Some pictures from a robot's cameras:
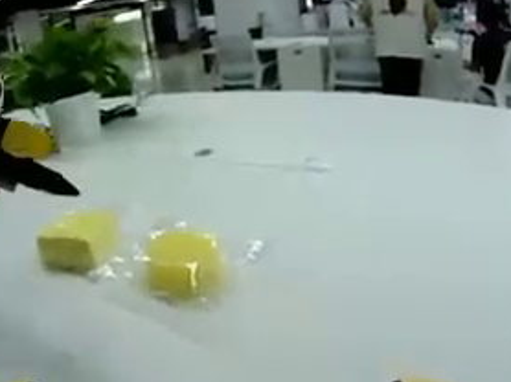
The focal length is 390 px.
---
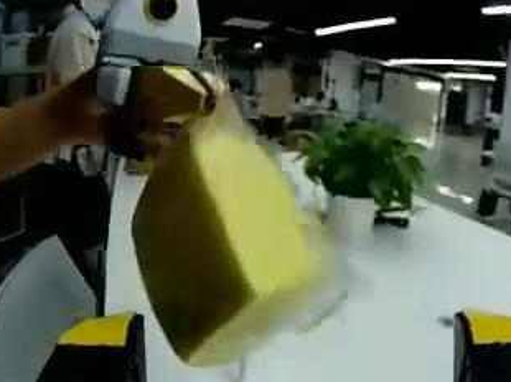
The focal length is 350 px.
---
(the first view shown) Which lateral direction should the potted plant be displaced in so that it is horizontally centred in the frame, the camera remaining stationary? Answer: right
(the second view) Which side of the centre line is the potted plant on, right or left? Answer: right
